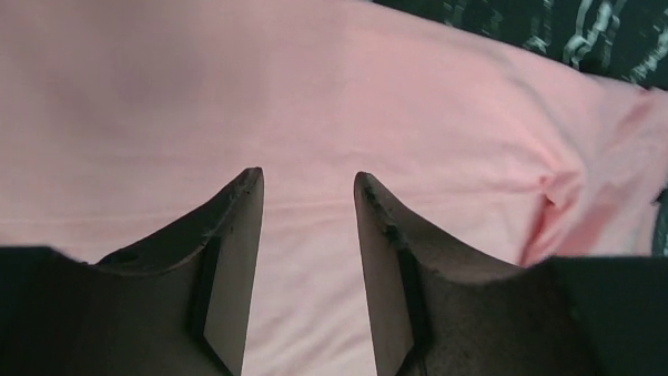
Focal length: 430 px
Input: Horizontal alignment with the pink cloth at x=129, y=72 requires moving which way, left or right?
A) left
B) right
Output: A
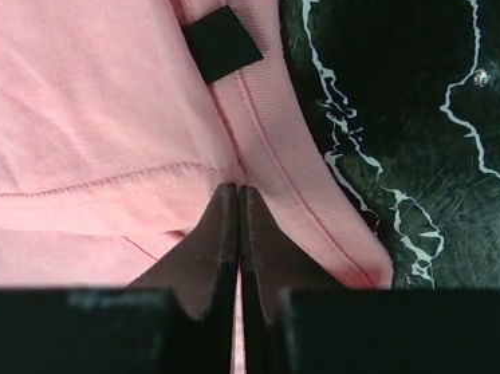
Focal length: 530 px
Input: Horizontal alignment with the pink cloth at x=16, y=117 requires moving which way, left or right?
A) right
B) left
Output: B
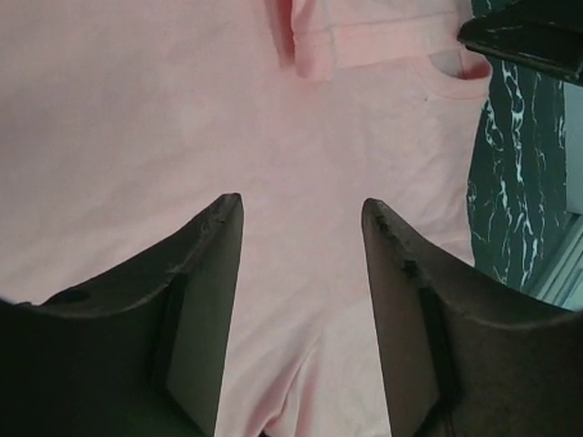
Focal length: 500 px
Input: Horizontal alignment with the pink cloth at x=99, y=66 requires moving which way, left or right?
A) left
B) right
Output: A
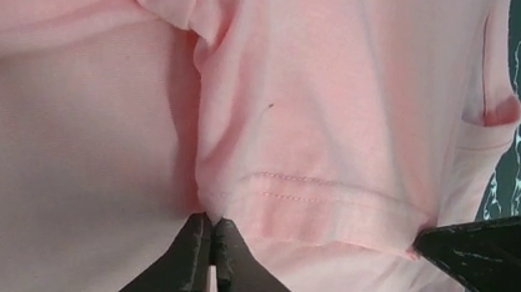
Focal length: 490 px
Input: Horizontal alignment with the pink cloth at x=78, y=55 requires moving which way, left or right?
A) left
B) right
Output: A
